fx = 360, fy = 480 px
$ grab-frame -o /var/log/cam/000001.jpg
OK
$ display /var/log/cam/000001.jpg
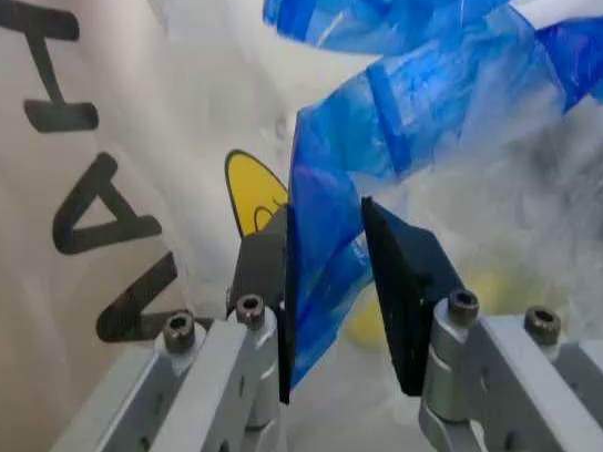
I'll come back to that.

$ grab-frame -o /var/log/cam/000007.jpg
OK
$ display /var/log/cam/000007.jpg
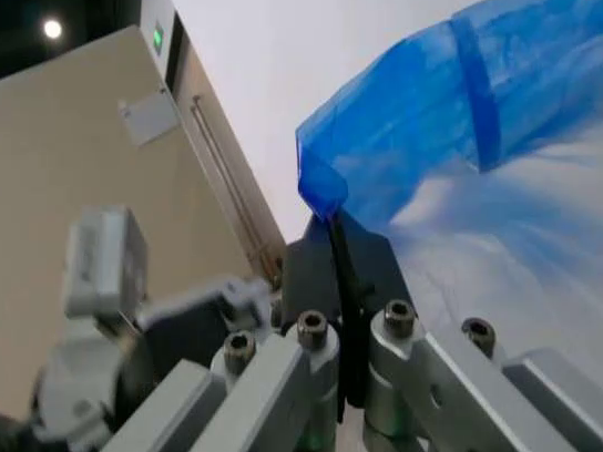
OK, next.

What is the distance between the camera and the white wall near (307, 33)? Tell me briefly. Around 56.0cm.
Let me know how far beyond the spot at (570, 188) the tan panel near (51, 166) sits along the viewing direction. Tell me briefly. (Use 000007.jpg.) The tan panel near (51, 166) is farther by 134.6cm.
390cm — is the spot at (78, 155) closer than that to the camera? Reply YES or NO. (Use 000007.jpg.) YES
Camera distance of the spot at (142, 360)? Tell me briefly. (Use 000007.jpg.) Close to 13.7cm.
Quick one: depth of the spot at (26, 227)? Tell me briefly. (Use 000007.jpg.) It's 163.1cm away.
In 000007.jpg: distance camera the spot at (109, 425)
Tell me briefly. 13.1cm.
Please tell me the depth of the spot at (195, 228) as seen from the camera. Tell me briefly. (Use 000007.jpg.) Somewhere near 192.7cm.
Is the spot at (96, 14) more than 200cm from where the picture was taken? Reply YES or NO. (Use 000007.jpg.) YES
